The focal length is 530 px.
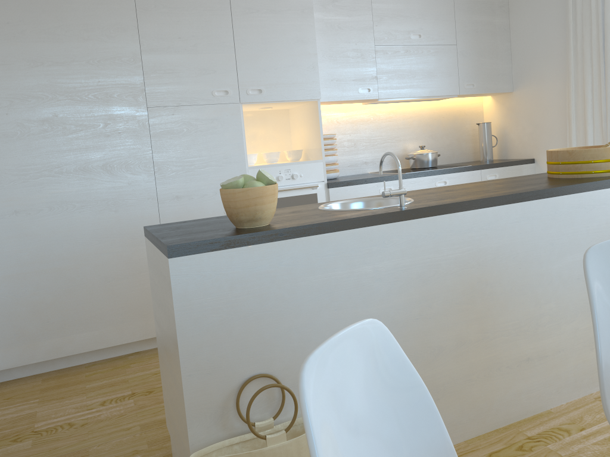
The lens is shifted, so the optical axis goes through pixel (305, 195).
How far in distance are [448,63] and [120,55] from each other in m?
2.64

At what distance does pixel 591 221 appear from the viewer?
2317 millimetres

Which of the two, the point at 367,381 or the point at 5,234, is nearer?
the point at 367,381

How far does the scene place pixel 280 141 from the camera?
4.26 metres

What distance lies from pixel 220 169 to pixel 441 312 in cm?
192

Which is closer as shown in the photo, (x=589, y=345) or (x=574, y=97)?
(x=589, y=345)

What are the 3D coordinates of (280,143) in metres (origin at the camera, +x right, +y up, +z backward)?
(-0.19, 0.42, -4.26)

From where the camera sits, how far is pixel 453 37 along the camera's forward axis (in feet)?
14.5

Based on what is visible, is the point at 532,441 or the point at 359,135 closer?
the point at 532,441

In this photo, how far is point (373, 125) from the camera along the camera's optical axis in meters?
4.60

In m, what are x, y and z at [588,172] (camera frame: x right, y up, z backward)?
(1.35, 0.11, -2.51)

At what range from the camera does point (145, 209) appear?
130 inches

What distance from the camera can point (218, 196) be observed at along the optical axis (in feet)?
11.4

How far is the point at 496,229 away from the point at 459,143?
3.03 metres

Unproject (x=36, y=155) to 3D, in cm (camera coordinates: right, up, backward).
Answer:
(-155, 23, -304)

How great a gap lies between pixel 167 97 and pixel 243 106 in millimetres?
587

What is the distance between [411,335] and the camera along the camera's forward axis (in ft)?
6.43

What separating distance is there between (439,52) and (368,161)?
1079 mm

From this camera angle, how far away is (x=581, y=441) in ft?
6.62

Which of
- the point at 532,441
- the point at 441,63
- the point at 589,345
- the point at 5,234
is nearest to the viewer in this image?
the point at 532,441

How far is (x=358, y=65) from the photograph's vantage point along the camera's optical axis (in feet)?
13.4

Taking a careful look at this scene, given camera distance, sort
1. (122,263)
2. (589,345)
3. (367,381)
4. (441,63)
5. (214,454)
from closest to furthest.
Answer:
(367,381) < (214,454) < (589,345) < (122,263) < (441,63)

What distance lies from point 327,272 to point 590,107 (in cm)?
311
